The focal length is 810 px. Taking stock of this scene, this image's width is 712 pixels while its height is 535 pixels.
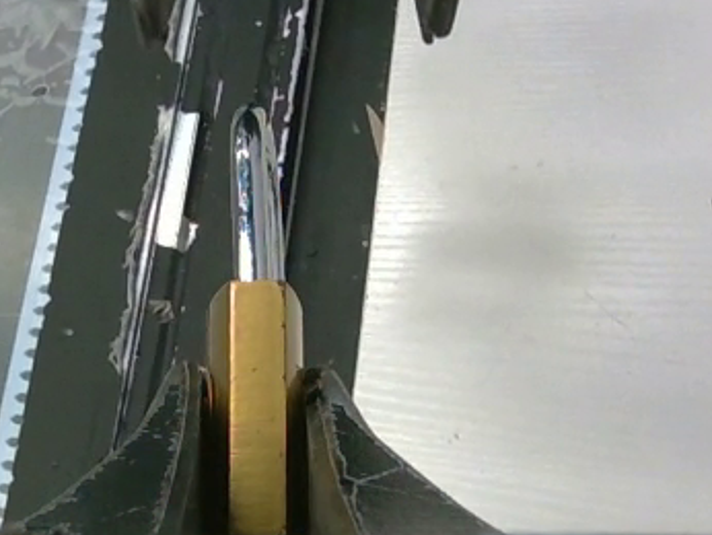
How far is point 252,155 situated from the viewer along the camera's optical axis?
0.454 feet

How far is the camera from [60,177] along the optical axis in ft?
1.313

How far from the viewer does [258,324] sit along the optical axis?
12.1 cm

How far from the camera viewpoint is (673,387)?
311 millimetres

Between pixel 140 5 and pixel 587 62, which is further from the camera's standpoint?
pixel 587 62

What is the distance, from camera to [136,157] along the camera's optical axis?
39.2cm

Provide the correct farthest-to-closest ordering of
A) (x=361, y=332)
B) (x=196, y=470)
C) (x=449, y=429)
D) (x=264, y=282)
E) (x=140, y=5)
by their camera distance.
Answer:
(x=361, y=332), (x=449, y=429), (x=140, y=5), (x=264, y=282), (x=196, y=470)

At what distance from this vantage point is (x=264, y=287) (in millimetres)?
123

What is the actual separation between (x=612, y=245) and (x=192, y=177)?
0.191 meters

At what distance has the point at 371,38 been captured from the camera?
0.391 meters

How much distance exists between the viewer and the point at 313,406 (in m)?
0.120

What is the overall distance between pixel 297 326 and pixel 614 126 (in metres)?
0.256

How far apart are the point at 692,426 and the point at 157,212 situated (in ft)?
0.807

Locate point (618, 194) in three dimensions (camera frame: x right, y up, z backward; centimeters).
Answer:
(10.5, 2.9, -33.7)

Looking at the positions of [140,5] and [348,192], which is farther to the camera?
[348,192]

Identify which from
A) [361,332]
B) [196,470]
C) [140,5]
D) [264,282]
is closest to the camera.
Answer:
[196,470]

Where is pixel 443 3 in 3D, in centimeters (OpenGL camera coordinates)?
(1.6, 4.9, -15.4)

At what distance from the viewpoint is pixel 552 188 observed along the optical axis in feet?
1.129

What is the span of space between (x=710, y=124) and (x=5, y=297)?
329 millimetres

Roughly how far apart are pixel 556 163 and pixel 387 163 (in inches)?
2.82

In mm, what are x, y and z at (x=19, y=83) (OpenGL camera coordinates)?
(-184, 101, -425)

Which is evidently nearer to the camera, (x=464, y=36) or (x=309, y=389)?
(x=309, y=389)

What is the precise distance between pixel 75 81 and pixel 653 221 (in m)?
0.290
